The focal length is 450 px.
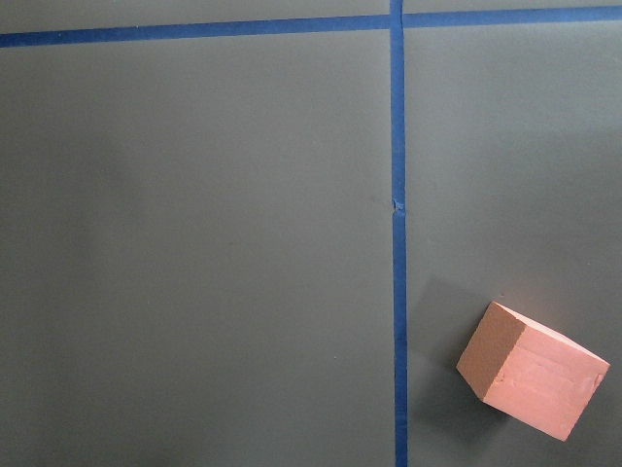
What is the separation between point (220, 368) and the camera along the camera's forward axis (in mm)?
356

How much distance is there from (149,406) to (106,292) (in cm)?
9.7

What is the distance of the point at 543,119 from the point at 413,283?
0.15 metres

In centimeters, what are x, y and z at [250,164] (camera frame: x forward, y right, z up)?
(33.8, -4.6, 5.3)

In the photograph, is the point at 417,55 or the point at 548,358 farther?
the point at 417,55

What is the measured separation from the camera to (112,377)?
0.36 meters

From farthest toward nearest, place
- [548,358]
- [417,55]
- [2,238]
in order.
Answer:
[2,238]
[417,55]
[548,358]

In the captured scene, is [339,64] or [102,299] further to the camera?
[102,299]

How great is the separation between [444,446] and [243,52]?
0.34 meters

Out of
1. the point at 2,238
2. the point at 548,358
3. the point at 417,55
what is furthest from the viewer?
the point at 2,238

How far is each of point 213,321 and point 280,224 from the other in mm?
93

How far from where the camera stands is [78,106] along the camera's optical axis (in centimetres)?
33.7

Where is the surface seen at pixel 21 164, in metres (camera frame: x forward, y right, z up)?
(0.343, -0.221, 0.054)

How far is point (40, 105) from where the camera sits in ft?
1.11

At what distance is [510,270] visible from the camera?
341 millimetres

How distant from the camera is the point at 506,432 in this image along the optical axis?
0.35 metres

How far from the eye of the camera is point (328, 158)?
1.102ft

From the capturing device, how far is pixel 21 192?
1.133 ft

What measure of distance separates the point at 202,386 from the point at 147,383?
4.4 centimetres

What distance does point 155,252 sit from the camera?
1.140 ft

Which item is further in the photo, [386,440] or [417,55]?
[386,440]

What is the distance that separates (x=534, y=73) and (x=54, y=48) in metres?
0.35

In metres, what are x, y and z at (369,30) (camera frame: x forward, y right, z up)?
(0.325, 0.042, 0.148)
